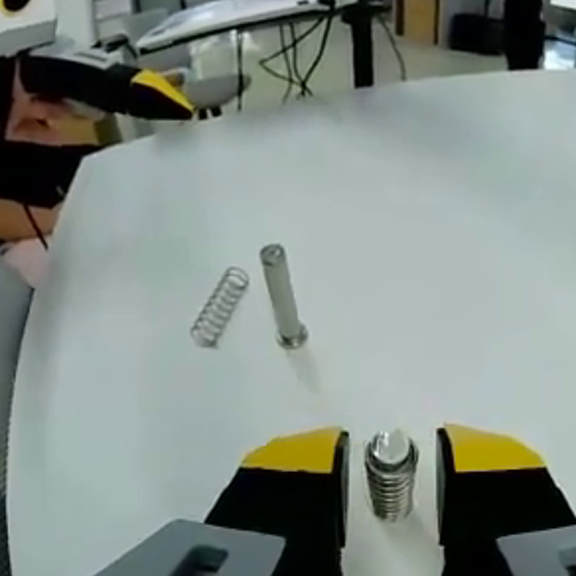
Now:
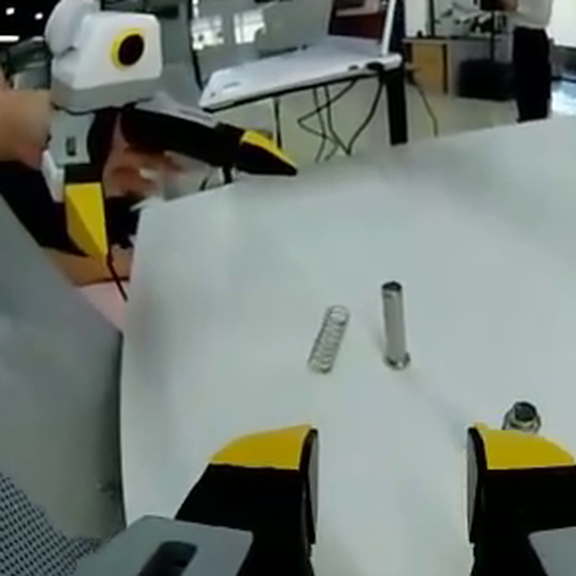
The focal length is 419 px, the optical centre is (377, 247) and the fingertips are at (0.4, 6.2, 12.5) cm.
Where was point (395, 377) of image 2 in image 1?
[287, 358]
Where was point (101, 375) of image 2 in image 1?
[5, 339]
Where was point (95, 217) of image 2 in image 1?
out of view
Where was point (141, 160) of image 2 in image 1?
[46, 110]
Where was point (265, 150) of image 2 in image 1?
[158, 92]
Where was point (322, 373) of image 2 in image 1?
[208, 346]
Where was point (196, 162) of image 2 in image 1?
[92, 109]
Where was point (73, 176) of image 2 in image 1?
out of view
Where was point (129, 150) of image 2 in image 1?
[34, 100]
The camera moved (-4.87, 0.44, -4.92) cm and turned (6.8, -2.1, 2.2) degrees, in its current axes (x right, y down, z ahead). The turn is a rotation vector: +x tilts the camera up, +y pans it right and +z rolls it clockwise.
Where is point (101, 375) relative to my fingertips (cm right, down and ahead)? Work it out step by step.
Match in image 1: (5, 339)
Lens distortion: too large to triangulate
Depth by eye: about 24.6 cm
Right of the camera: about -20.1 cm
Down from the camera: about 9.3 cm
Offset = (right, down, depth) - fingertips = (-20.1, 9.3, 24.6) - (0.4, 6.2, 12.5) = (-20.5, 3.1, 12.1) cm
If I closed now, would that point be between the fingertips? no
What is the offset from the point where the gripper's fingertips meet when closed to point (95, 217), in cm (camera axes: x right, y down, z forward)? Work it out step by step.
Match in image 1: out of view, so can't triangulate
Depth by eye: about 17.2 cm
Right of the camera: about -13.9 cm
Down from the camera: about -1.5 cm
Offset = (right, down, depth) - fingertips = (-13.9, -1.5, 17.2) - (0.4, 6.2, 12.5) = (-14.3, -7.7, 4.7) cm
If I closed now, would that point be between the fingertips? no
